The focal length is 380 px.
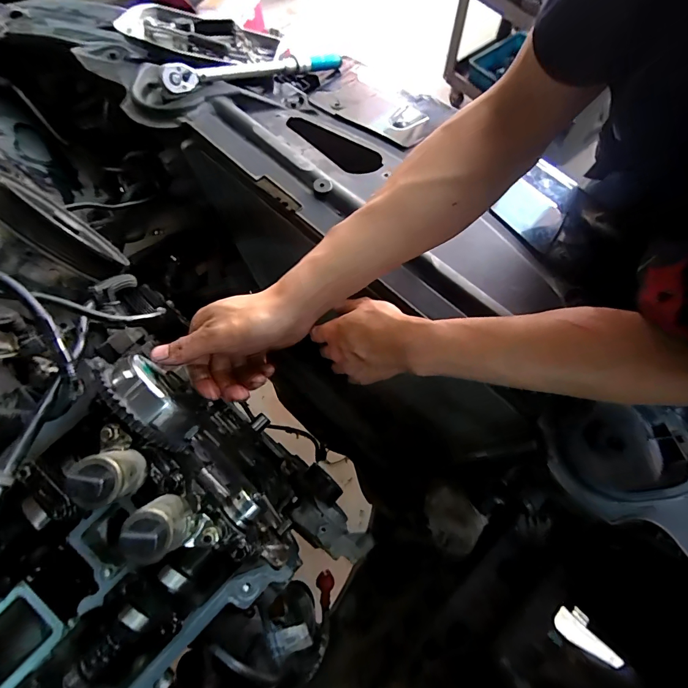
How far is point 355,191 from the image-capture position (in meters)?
0.503

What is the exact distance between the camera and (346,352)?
407 mm

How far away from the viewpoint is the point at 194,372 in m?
0.347

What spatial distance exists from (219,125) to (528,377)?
0.495 meters

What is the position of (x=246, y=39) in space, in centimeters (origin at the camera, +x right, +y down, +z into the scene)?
(-16.3, -51.0, 63.6)

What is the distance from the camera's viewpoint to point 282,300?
1.055 ft

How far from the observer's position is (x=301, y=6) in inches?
87.97

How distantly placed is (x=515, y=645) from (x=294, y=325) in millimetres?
499

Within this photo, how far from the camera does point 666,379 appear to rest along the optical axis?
301 millimetres

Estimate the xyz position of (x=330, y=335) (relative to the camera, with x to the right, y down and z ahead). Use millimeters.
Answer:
(-14, -9, 417)

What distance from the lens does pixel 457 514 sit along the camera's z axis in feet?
1.699

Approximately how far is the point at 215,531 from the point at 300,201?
0.365 meters

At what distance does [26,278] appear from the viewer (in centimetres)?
34.1

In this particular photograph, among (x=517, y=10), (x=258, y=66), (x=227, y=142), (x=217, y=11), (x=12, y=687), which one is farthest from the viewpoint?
(x=217, y=11)

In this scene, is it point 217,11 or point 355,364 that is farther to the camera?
point 217,11

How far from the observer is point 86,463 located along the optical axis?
0.792ft

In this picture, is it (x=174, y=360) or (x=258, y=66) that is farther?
(x=258, y=66)

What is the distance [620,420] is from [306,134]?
527mm

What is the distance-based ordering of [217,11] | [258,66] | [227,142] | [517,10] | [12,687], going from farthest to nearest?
[217,11] → [517,10] → [258,66] → [227,142] → [12,687]

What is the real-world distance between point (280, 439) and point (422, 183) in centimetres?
94.1

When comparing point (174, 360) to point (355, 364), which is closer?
point (174, 360)

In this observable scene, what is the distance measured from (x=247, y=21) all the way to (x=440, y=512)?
257.0cm

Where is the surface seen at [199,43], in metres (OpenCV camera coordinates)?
(-0.223, -0.466, 0.589)
